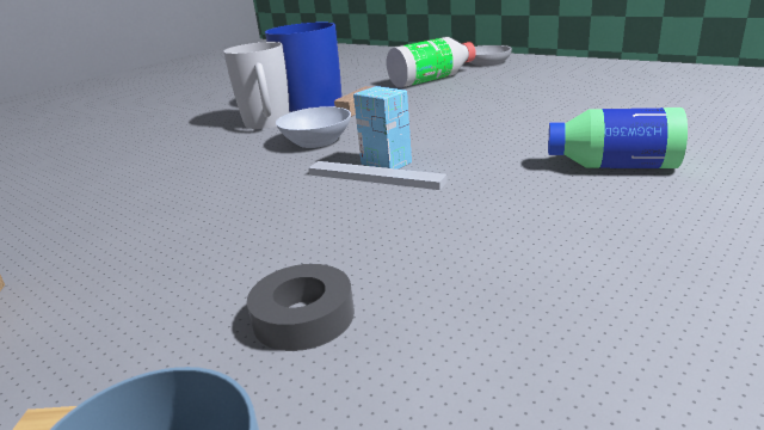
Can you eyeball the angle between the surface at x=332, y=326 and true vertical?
Around 0 deg
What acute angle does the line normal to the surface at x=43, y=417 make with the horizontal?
Around 90 deg
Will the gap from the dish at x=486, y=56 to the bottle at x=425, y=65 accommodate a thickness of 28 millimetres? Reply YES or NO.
NO
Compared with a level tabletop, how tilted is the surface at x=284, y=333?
Around 90 deg
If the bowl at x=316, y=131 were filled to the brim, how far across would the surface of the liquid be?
Around 84 millimetres
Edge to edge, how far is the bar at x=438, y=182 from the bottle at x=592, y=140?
Around 95 millimetres
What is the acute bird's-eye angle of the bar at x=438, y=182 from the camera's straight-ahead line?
Around 61 deg
